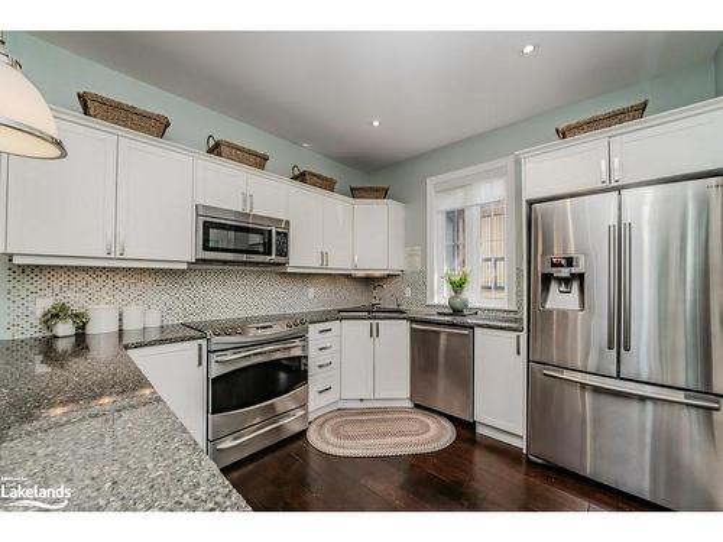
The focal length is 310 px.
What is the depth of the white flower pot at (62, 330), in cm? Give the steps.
Endpoints: (52, 329), (75, 329)
Real size ≈ 13.9 cm
Size in the image = 75 - 52 = 23 px
Depth = focal length * real size / size in the image = 310 * 13.9 / 23 = 187.3 cm
